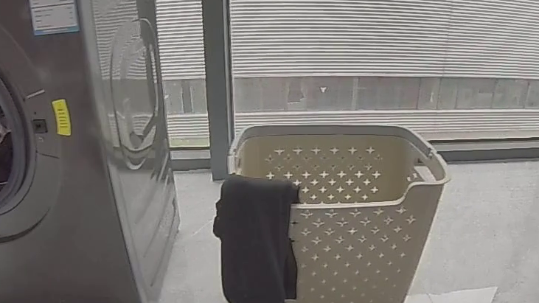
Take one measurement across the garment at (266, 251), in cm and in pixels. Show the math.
Actual span ≈ 11.3 cm
Edge pixels: (221, 250), (293, 252)
Apparent span = sqrt((293 - 221)^2 + (252 - 250)^2) = 72 px
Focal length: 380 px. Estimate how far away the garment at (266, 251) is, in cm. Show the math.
Distance = focal length * actual span / apparent span = 380 * 11.3 / 72 = 59.6 cm
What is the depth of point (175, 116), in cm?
129.5
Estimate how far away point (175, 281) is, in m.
0.868
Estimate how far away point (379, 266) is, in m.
0.663
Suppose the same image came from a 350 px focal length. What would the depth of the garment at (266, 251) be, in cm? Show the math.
Distance = focal length * actual span / apparent span = 350 * 11.3 / 72 = 54.9 cm
